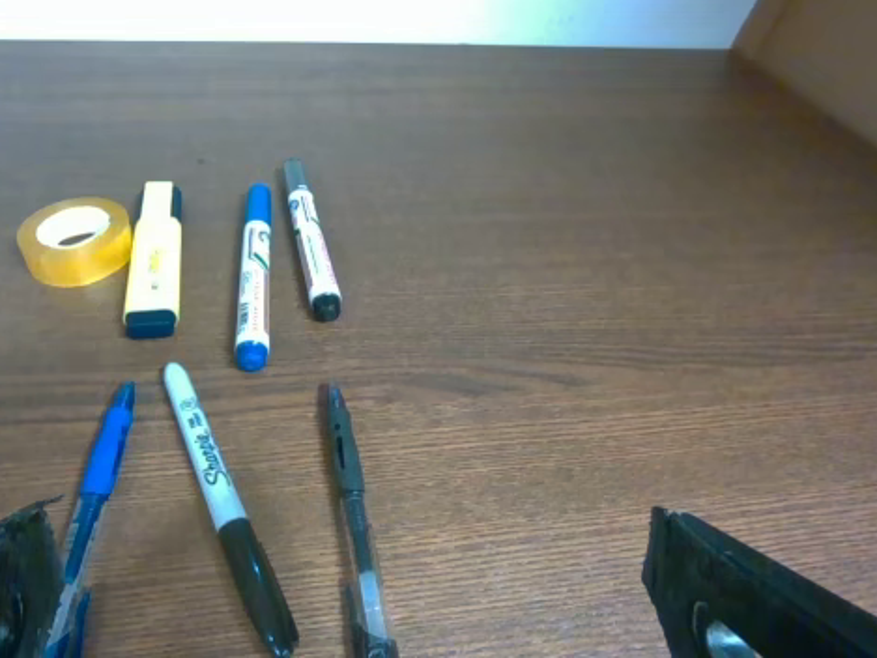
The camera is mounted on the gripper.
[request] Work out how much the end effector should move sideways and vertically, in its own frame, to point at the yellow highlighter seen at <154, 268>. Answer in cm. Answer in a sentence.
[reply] To line the gripper up with the yellow highlighter seen at <154, 268> in its own frame, it should move 10.6 cm left and 3.4 cm down.
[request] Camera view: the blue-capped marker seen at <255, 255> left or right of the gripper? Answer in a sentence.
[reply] To bring the tool in line with the blue-capped marker seen at <255, 255>, nudge it left.
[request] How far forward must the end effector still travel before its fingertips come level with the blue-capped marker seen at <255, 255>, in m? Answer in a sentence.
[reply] The blue-capped marker seen at <255, 255> lies ahead of the gripper tips, along the gripper axis, by 0.238 m.
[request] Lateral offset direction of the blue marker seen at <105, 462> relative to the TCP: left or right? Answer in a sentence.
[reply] Horizontally, the blue marker seen at <105, 462> is offset from the gripper to the left.
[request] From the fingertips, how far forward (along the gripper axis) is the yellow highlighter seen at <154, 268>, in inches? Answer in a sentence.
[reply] Measured along the approach axis, the fingertips are short of the yellow highlighter seen at <154, 268> by 8.7 in.
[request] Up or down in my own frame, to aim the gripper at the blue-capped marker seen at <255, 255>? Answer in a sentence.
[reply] In the tool frame, pointing straight at the blue-capped marker seen at <255, 255> requires the gripper to move down.
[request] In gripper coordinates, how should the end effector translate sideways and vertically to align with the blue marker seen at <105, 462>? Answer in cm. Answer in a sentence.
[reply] To center the blue marker seen at <105, 462> on the tool axis, the gripper moves 10.1 cm left and 8.0 cm down.
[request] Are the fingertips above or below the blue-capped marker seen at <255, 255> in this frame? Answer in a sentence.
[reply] The fingertips appear below the blue-capped marker seen at <255, 255> in the frame.
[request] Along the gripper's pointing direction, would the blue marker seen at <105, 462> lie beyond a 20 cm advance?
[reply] no
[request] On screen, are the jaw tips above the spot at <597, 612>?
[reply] Yes.
